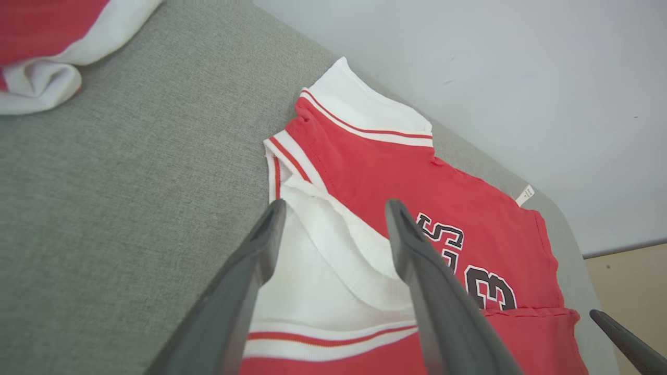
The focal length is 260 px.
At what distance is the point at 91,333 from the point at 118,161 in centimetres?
8.0

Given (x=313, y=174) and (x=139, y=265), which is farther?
(x=313, y=174)

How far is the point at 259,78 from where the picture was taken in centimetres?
20.0

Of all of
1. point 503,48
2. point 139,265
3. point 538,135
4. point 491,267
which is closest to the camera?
point 139,265

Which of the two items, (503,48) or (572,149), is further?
(572,149)

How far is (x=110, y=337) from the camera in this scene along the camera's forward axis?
10.2 cm

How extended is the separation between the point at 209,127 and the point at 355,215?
111 mm

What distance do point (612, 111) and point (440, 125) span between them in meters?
0.420

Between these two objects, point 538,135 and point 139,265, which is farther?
point 538,135

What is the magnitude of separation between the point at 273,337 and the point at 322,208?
0.077 metres

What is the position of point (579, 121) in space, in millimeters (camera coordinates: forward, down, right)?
(498, -122, 513)

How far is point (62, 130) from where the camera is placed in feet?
0.392

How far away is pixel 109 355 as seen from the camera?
0.100m

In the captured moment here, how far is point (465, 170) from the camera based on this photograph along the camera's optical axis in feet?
1.050

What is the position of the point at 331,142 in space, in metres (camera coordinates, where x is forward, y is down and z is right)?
(0.196, -0.029, 0.000)

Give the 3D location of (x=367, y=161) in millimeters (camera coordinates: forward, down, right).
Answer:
(215, -16, 30)

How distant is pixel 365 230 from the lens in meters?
0.168

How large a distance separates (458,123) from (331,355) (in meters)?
0.539

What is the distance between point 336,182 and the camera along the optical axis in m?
0.183

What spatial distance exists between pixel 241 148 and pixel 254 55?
3.77 inches

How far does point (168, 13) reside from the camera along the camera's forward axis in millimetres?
184

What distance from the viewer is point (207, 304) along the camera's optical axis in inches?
2.43

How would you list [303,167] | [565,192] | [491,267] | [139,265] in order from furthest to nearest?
[565,192] → [491,267] → [303,167] → [139,265]
